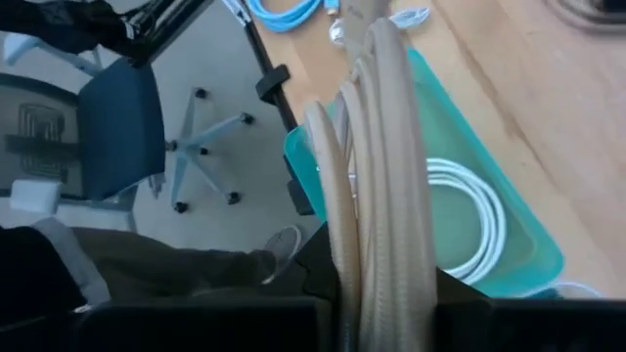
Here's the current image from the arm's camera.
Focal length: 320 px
depth of the spot at (x=298, y=187) - 384 mm.
farther of the teal tray seen at (x=517, y=230) and the spot at (x=73, y=245) - The spot at (x=73, y=245).
closer to viewer the spot at (x=262, y=222) vs the spot at (x=51, y=38) - The spot at (x=51, y=38).
the spot at (x=189, y=98) or the spot at (x=305, y=30) farther away - The spot at (x=189, y=98).
